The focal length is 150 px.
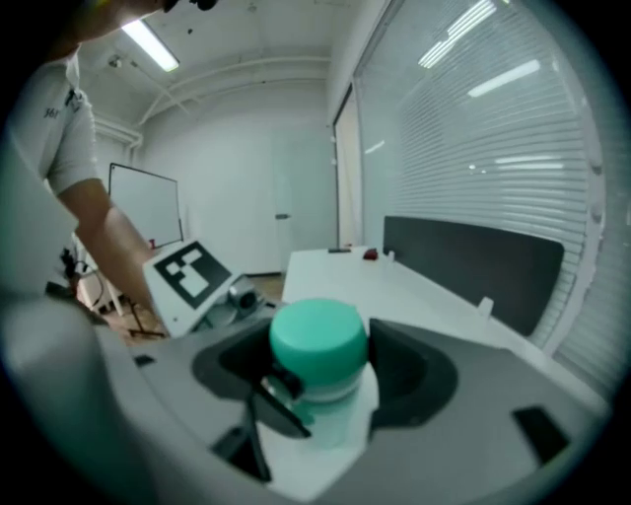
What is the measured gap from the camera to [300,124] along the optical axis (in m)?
1.813

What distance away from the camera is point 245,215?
223.8cm

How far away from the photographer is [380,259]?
0.829 m

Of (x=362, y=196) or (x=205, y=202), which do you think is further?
(x=205, y=202)

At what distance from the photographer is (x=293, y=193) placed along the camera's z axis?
2.057 meters

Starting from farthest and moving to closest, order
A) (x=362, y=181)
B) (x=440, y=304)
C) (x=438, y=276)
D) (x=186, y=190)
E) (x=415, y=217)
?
(x=186, y=190), (x=362, y=181), (x=415, y=217), (x=438, y=276), (x=440, y=304)

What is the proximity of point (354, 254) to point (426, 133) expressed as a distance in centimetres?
77.2

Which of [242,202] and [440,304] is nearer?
[440,304]

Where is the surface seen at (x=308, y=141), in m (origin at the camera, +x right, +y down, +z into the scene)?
(-0.142, -1.549, 1.875)

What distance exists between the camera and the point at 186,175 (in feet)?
6.441

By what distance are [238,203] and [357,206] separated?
6.393 feet

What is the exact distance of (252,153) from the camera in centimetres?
200.4

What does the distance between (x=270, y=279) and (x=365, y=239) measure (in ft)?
6.018

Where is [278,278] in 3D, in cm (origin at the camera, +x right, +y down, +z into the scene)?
(-67.7, 52.2, 247.3)

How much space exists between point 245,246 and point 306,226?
1100mm

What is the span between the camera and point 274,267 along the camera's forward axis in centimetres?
247.9

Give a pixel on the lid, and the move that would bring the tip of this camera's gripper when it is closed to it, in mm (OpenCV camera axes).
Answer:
(318, 339), offset (8, -4, -35)

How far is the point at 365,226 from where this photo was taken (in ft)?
3.941
